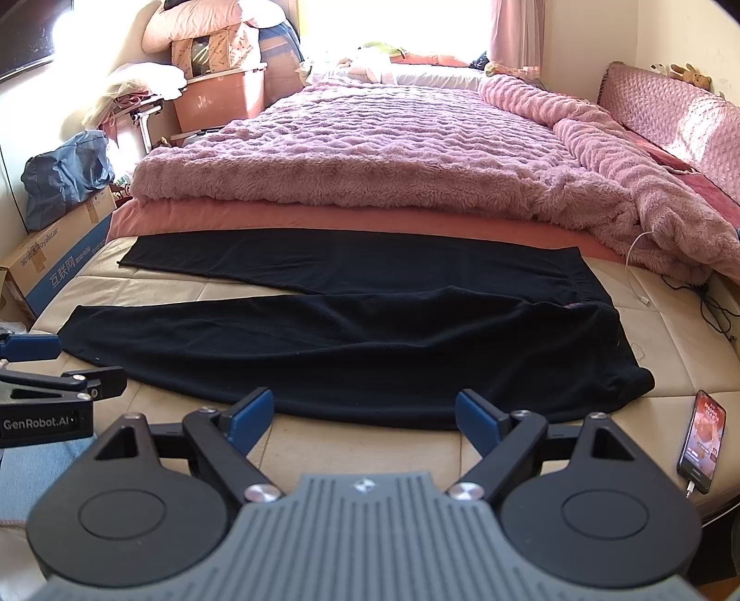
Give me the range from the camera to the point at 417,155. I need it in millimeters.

approximately 665 millimeters

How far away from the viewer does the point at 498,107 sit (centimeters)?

approximately 149.2 centimeters

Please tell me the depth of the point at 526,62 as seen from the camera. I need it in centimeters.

approximately 167.9 centimeters

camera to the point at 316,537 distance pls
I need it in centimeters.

approximately 4.6 centimeters

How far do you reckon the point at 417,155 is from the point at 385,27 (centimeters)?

approximately 213.6 centimeters

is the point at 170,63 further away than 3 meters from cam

no

